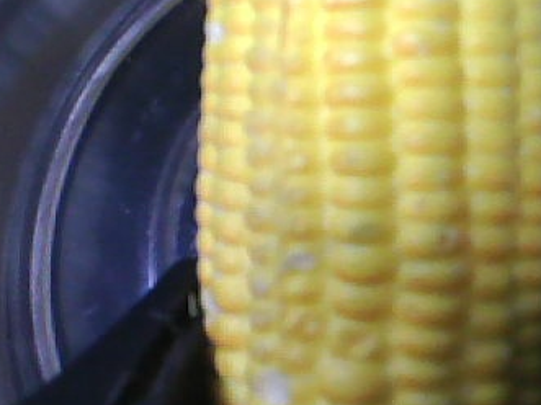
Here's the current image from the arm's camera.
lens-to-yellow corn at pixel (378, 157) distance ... 3.2 inches
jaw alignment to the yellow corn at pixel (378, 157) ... 0.0 inches left, 1.4 inches up
